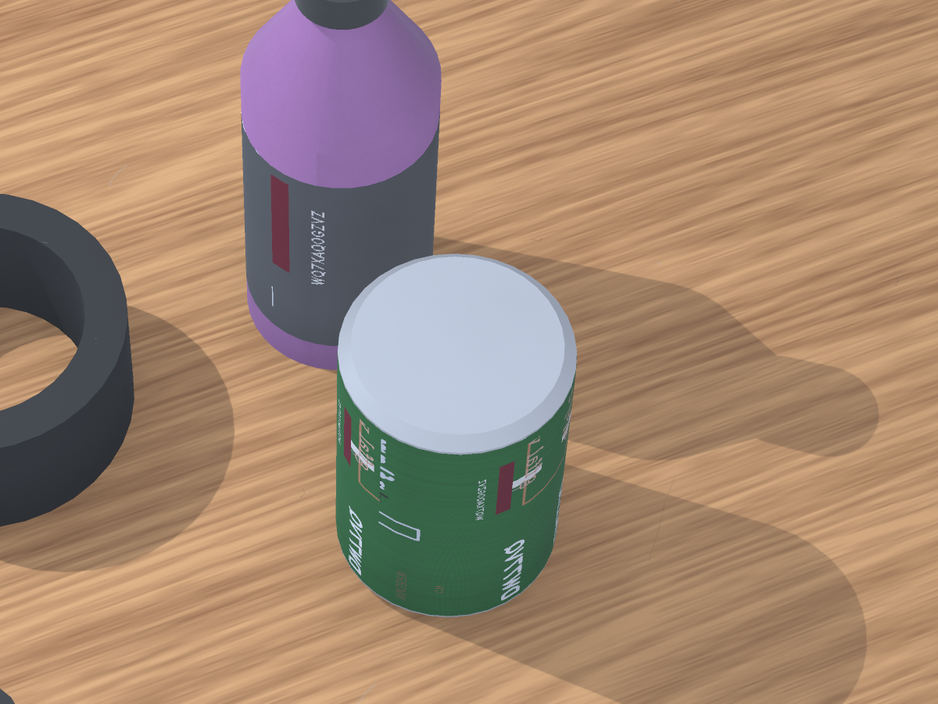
Along the viewing direction, how far away is the can @ (452, 432) in centimetres? A rough figure will do.
98 cm.
Between the can @ (452, 432) and the surface at (508, 73), what's the distance in centimetres? A rough figure will do.
25 cm.
Tell me the distance from the camera to the surface at (805, 184). (Unit: centimetres) A rough figure will do.
117 cm.
Give me the range from the camera to the surface at (808, 579). (Unit: centimetres) A rough figure will do.
108 cm.
